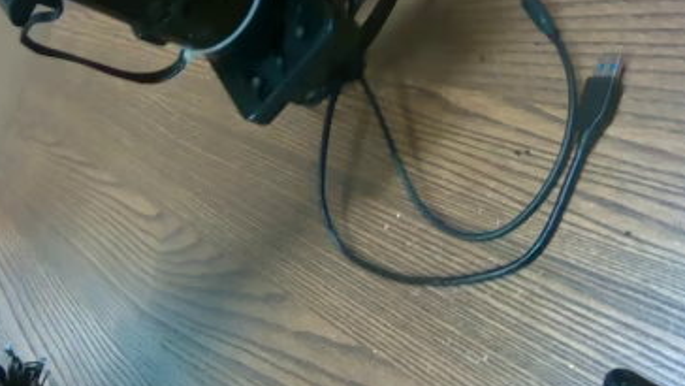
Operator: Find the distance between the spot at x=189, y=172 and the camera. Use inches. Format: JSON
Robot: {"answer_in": 20.8}
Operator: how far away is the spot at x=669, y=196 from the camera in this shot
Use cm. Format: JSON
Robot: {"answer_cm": 28.1}
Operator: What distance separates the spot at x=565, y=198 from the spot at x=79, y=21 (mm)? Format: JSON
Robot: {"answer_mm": 703}
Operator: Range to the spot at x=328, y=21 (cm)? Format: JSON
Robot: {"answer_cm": 27.2}
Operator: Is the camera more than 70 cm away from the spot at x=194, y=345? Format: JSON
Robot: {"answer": false}
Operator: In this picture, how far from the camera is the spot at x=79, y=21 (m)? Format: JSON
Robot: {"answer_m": 0.790}
